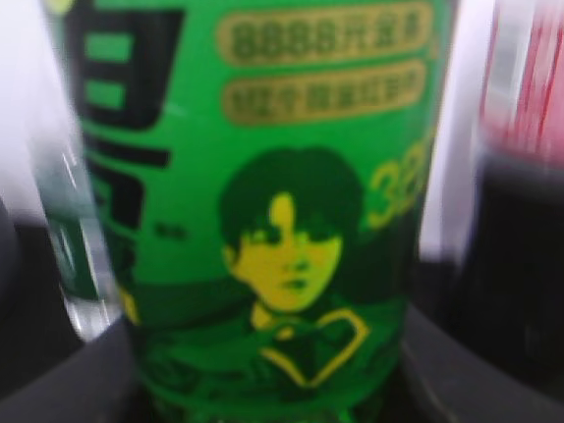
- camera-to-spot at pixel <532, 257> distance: 18.2 centimeters
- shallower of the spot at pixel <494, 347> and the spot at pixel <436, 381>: the spot at pixel <436, 381>
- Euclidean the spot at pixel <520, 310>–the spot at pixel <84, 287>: 18.3 centimeters
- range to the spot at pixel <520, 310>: 19.0 centimeters
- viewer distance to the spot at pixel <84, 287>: 21.8 centimeters
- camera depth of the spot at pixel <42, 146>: 19.9 centimeters
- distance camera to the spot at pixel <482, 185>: 19.3 centimeters
